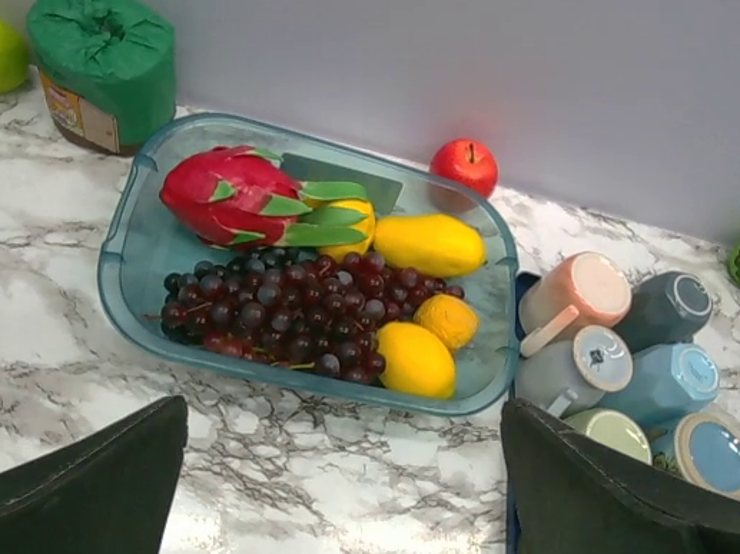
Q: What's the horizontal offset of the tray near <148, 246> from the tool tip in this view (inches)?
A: 7.8 in left
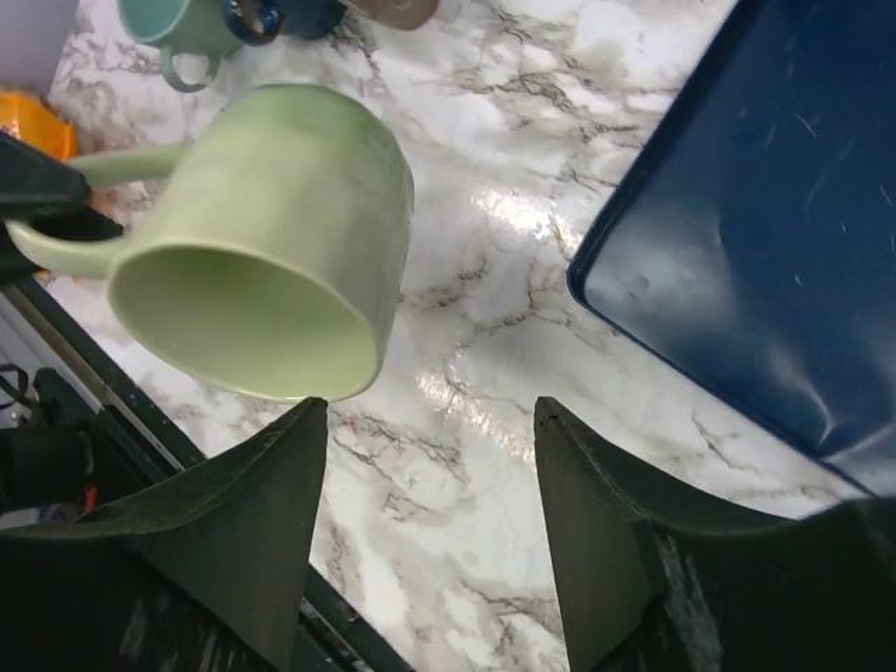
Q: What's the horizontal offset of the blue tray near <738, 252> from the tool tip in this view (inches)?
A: 5.1 in right
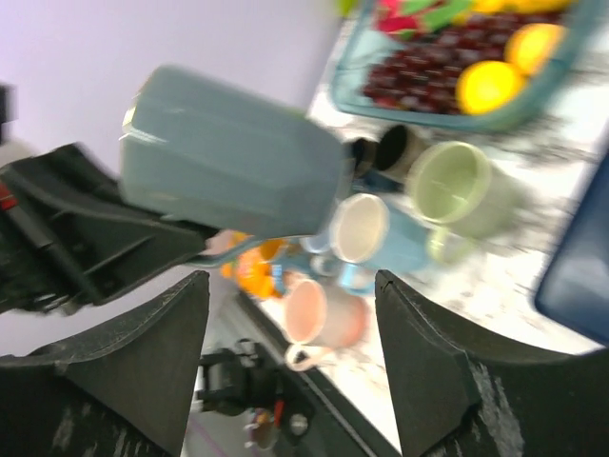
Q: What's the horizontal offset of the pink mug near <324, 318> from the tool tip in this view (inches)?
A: 1.2 in right
